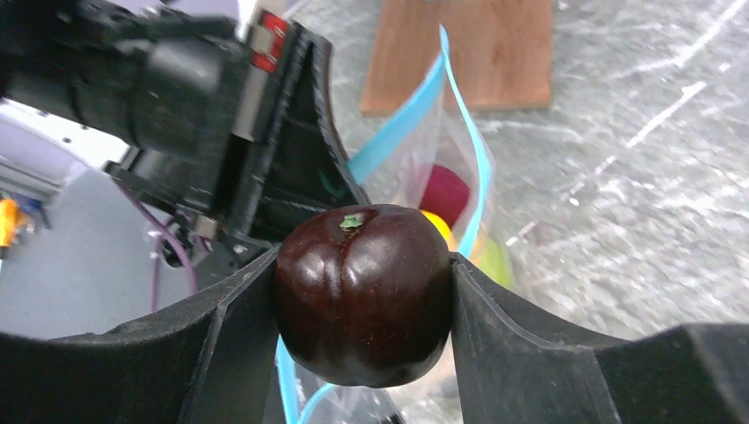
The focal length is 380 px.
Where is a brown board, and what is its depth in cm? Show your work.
Location: (497, 28)
Opposite edges: (372, 57), (550, 57)
Apparent span = 550 − 372 = 178 px
True span ≈ 22.0 cm
Distance from the camera = focal length × true span ÷ apparent span = 380 × 22.0 ÷ 178 = 47.0 cm
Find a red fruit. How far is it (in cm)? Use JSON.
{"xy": [362, 283], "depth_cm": 11.0}
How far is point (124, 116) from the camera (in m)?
0.159
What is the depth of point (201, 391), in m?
0.077
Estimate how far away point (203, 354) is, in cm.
7.7
